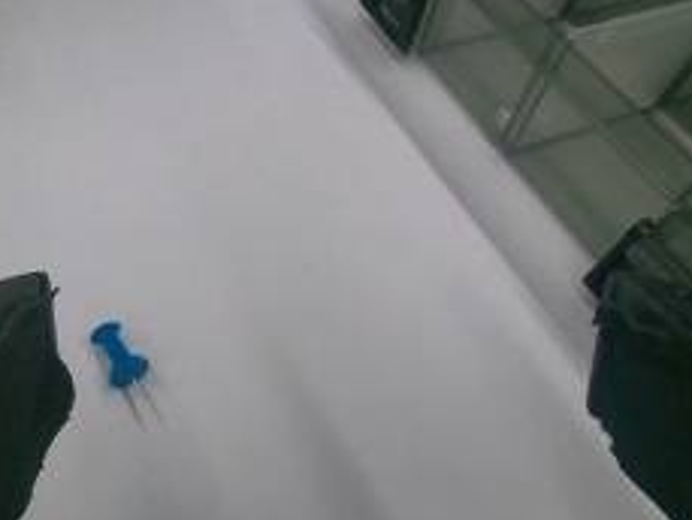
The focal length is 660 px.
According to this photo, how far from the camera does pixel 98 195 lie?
16.6 centimetres

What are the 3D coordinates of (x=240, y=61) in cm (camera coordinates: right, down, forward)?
(-3.4, -6.3, 20.5)

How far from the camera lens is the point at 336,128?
0.644ft

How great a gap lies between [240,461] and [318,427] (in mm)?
19

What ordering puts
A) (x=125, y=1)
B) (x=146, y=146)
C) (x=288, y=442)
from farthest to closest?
(x=125, y=1) > (x=146, y=146) > (x=288, y=442)

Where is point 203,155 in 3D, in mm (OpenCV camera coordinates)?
(-40, -29, 181)

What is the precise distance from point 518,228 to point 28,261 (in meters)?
0.129

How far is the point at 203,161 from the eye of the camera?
0.588 ft

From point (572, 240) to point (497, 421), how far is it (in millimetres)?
61

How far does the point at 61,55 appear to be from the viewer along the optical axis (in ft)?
0.632

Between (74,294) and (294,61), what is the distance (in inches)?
4.14

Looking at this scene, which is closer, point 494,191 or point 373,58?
point 494,191

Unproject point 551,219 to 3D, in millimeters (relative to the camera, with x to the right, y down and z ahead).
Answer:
(57, -11, 192)

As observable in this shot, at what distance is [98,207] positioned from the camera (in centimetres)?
16.4

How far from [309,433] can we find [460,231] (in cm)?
7.2

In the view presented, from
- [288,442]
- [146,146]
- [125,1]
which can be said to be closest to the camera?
[288,442]

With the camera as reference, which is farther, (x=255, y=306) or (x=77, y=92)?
(x=77, y=92)

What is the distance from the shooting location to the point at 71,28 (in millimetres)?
200

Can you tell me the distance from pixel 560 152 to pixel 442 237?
0.120 feet

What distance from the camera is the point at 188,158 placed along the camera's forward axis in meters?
0.179

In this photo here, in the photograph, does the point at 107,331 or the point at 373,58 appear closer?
the point at 107,331

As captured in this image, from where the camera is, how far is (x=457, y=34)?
19.6 centimetres

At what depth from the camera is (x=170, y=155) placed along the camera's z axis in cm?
17.8
